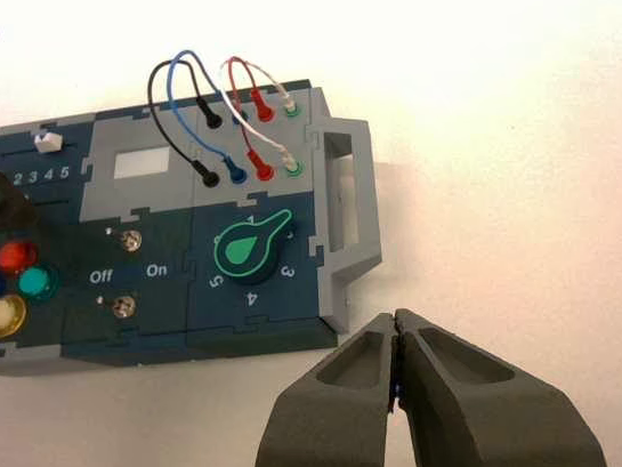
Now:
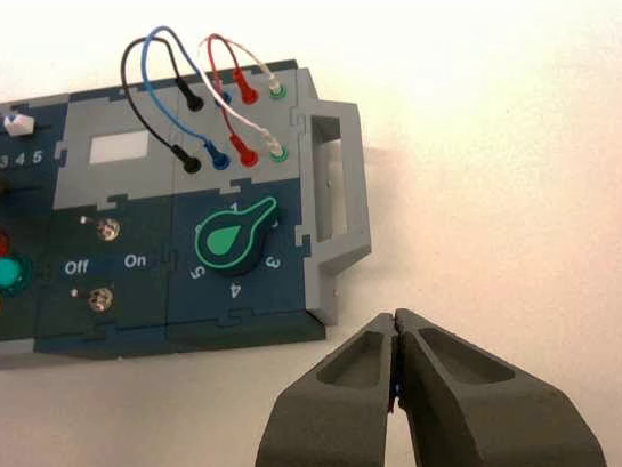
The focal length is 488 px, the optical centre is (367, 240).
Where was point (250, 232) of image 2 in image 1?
[266, 242]
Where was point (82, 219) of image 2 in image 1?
[108, 231]
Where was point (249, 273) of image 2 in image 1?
[265, 282]
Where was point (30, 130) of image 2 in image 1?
[58, 147]
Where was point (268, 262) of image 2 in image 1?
[283, 271]
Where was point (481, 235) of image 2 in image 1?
[487, 246]
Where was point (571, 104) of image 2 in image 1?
[573, 120]
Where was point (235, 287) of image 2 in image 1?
[252, 295]
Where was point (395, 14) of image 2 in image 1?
[403, 34]
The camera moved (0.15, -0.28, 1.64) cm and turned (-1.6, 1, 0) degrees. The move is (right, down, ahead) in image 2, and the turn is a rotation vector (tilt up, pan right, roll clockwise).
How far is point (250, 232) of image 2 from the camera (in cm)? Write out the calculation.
Same point in image 1: (266, 242)
Lens distortion: small
Corrected for the turn = (266, 242) rotated by (1.6, -1, 0) degrees = (257, 228)
Parallax in x = 257 - 250 = 7 px, too small to triangulate
Depth by eye ≈ 32.9 cm
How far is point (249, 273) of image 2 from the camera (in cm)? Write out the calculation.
Same point in image 1: (265, 282)
Lens distortion: small
Corrected for the turn = (265, 282) rotated by (1.6, -1, 0) degrees = (256, 268)
Parallax in x = 256 - 249 = 7 px, too small to triangulate
Depth by eye ≈ 34.0 cm
